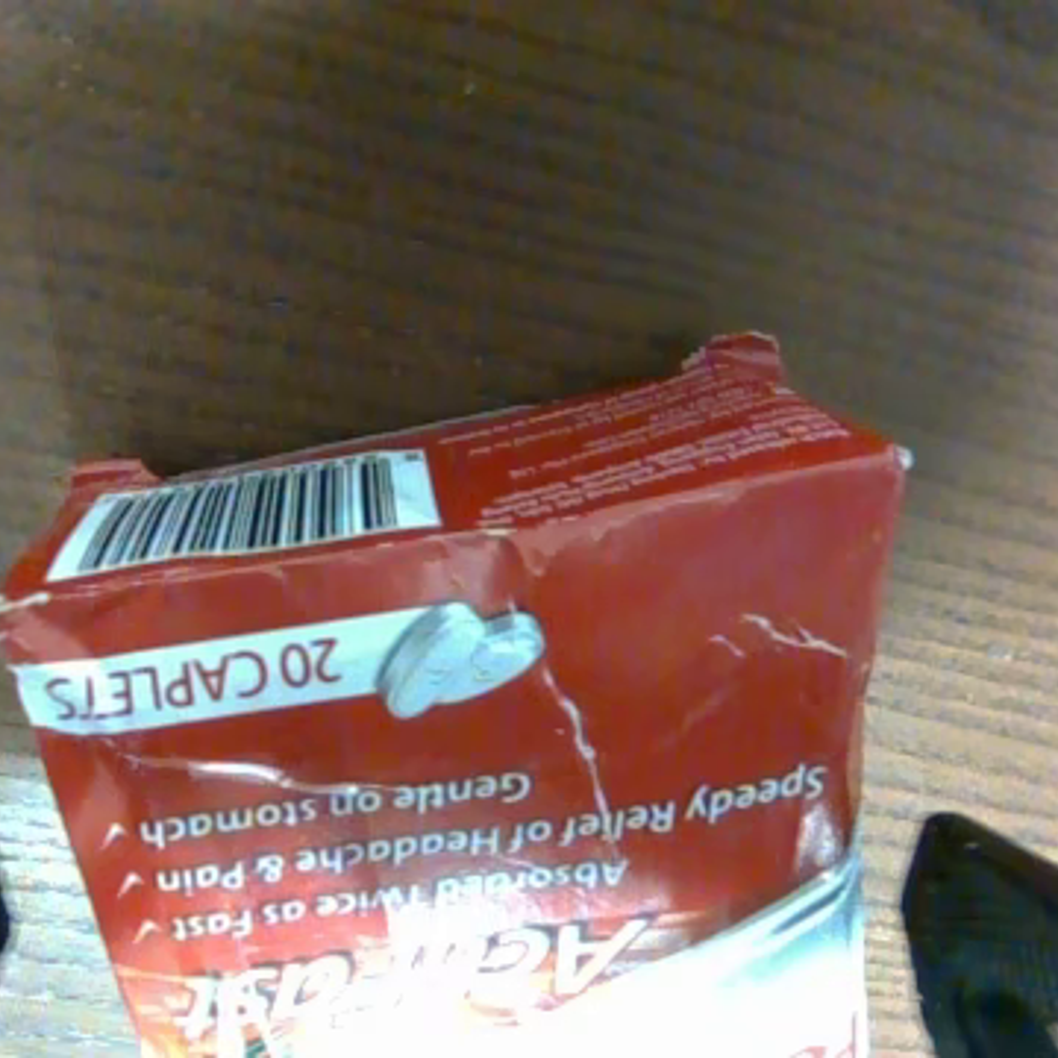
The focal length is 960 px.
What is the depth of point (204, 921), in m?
0.077
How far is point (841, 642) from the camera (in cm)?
7.3
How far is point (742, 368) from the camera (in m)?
0.093
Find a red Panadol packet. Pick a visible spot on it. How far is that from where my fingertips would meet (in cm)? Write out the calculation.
Where the fingertips would meet: at (420, 868), depth ≈ 9.5 cm
Red Panadol packet: at (439, 665), depth ≈ 7.1 cm
Ahead = object depth − fingertip depth = 7.1 − 9.5 = -2.4 cm
Right of the fingertips ≈ 0.2 cm
Down from the fingertips ≈ -2.4 cm
Total distance = √(ahead² + right² + down²) = √((-2.4)² + 0.2² + (-2.4)²) = 3.4 cm
